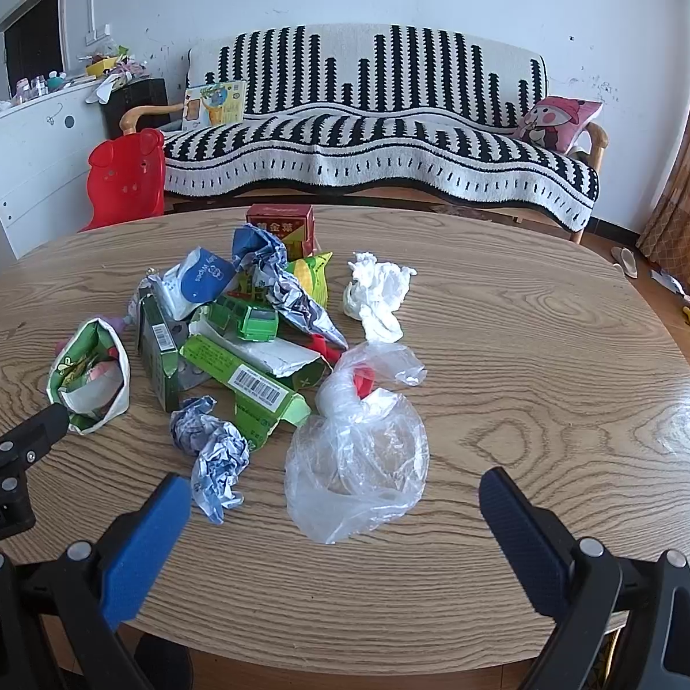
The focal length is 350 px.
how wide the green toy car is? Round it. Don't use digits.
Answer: three centimetres
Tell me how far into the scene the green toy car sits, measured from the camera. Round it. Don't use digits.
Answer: twenty-four centimetres
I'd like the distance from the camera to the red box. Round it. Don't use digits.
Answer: twenty-eight centimetres
